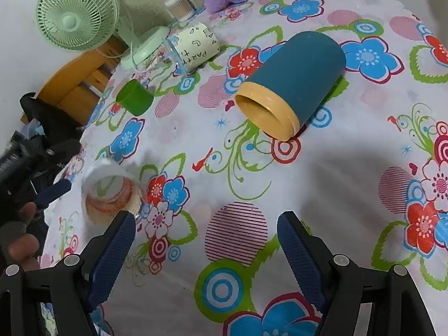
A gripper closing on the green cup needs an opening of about 4.9 centimetres.
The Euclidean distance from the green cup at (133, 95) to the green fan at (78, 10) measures 26.9 centimetres.
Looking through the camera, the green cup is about 34.9 centimetres away.
